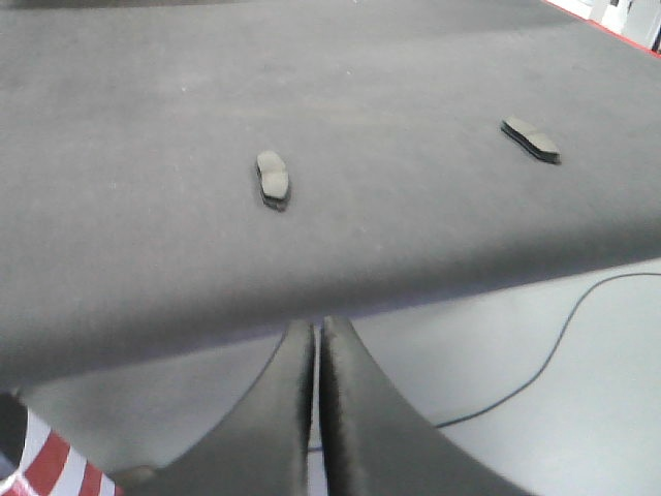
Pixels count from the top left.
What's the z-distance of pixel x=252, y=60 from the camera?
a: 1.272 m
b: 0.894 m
b
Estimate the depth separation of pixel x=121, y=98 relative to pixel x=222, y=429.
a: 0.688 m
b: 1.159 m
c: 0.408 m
a
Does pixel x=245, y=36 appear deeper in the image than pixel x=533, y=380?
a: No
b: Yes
a
